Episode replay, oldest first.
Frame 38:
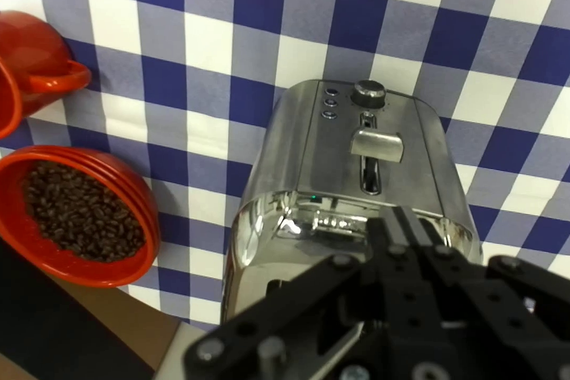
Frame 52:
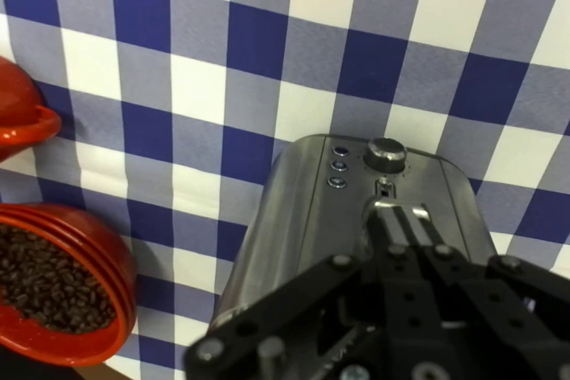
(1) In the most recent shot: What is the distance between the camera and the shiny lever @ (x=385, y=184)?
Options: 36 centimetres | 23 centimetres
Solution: 23 centimetres
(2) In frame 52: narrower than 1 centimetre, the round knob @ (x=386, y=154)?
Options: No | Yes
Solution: No
